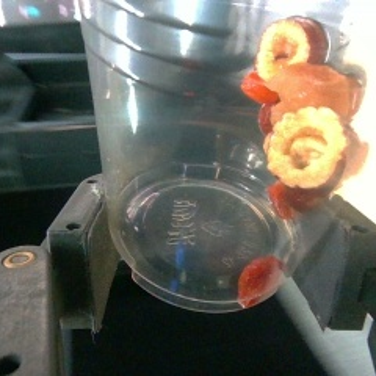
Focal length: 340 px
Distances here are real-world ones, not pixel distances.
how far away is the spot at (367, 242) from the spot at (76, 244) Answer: 2.6 inches
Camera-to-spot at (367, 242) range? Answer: 3.1 inches
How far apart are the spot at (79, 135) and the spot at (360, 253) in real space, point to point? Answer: 55.4 inches
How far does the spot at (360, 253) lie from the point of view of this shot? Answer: 3.1 inches
